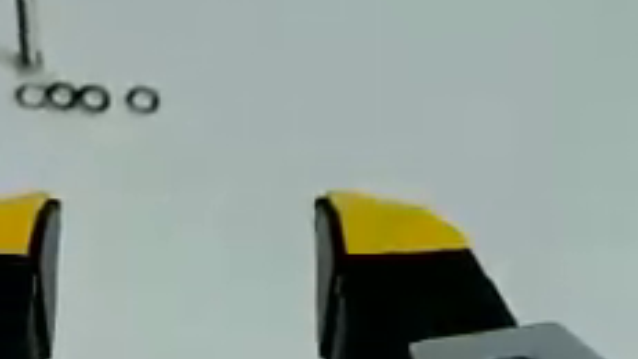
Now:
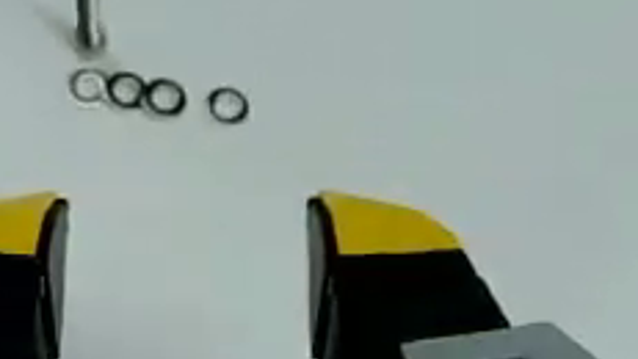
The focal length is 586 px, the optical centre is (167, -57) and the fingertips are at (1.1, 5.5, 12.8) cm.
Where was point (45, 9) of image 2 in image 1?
out of view
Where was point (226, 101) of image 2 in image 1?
[142, 96]
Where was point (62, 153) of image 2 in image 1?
[15, 150]
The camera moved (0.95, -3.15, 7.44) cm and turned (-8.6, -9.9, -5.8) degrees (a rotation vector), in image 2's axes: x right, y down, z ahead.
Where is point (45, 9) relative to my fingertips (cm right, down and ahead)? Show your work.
Match in image 1: out of view, so can't triangulate
Estimated depth ≈ 27.3 cm
Right of the camera ≈ -5.8 cm
Down from the camera ≈ 3.2 cm
Offset = (right, down, depth) - fingertips = (-5.8, 3.2, 27.3) - (1.1, 5.5, 12.8) = (-6.9, -2.3, 14.5) cm
Between the fingers? no
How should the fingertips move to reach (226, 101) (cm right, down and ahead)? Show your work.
Match in image 1: (142, 96)
Lens distortion: small
Without the rotation = (142, 96) rotated by (8.6, 9.9, 5.8) degrees = (232, 7)
Disparity in y = 7 - 101 = -94 px
Pixels from centre = 7 - (-57) = 64 px
Depth = (focal length * move down - pixels from centre * move ahead) / disparity = (586 * (-3.15) - 64 * 7.44) / (-94) = (-1845.9 - 476.16) / (-94) = -2322.06 / (-94) = 24.7 cm
Right of the camera ≈ 2.6 cm
Down from the camera ≈ 6.9 cm
Offset = (right, down, depth) - fingertips = (2.6, 6.9, 24.7) - (1.1, 5.5, 12.8) = (1.5, 1.4, 11.9) cm
Between the fingers? no
